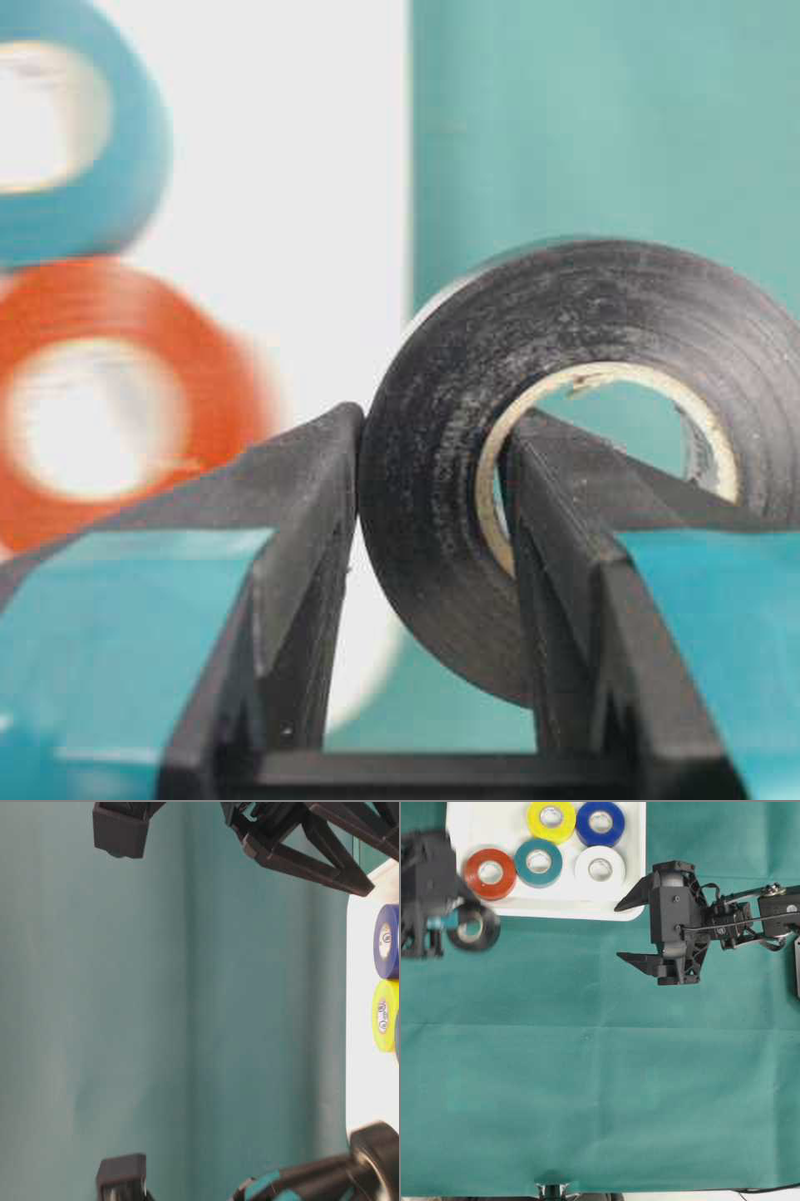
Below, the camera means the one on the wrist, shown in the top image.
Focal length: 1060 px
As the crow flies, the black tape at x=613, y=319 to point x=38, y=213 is 15.8 centimetres.
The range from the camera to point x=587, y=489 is 10.7 centimetres.
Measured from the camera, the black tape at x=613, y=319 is 13.3 centimetres away.
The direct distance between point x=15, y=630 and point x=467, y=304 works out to 7.2 centimetres.
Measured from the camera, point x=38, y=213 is 24.2 centimetres away.
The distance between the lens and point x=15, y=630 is 8.0 centimetres.
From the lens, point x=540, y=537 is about 11.9 centimetres away.
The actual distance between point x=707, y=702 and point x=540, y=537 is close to 5.0 centimetres.
